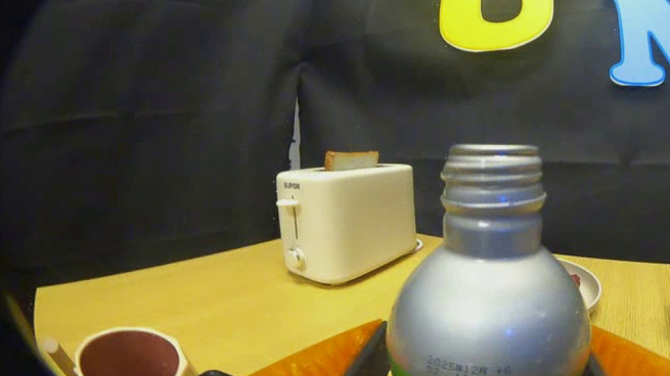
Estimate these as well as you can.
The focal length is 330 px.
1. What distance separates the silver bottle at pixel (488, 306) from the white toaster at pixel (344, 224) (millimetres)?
The segment joining the silver bottle at pixel (488, 306) and the white toaster at pixel (344, 224) has a length of 345 mm.
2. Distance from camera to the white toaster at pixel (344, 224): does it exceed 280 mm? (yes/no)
Yes.
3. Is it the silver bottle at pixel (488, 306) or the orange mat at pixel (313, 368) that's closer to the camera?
Of the silver bottle at pixel (488, 306) and the orange mat at pixel (313, 368), nearest the camera position is the silver bottle.
